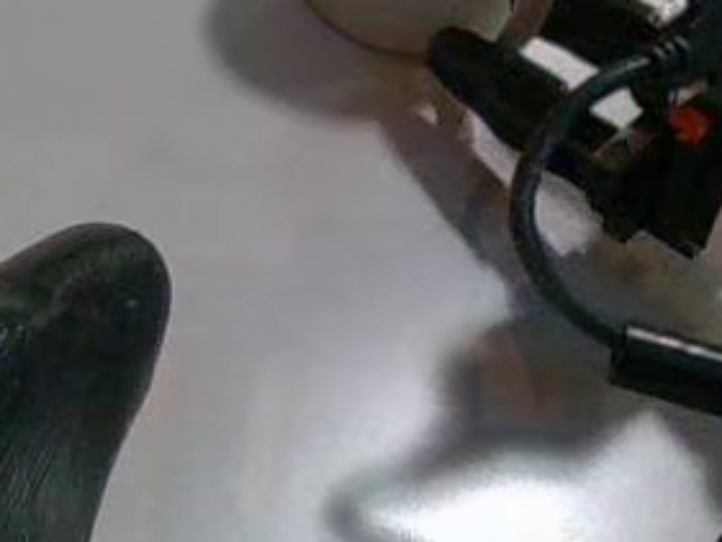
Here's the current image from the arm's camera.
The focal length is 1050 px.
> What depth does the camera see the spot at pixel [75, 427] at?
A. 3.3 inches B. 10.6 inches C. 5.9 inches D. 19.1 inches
A
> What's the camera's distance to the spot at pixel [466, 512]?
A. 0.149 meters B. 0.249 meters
B
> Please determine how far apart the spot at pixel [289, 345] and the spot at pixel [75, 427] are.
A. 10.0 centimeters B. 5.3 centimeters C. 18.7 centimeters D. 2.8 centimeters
C
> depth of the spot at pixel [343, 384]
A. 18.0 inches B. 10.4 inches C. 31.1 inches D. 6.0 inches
B
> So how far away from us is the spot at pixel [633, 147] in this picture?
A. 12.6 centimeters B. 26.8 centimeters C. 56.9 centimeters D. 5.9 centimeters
B
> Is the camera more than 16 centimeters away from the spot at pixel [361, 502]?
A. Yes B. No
A
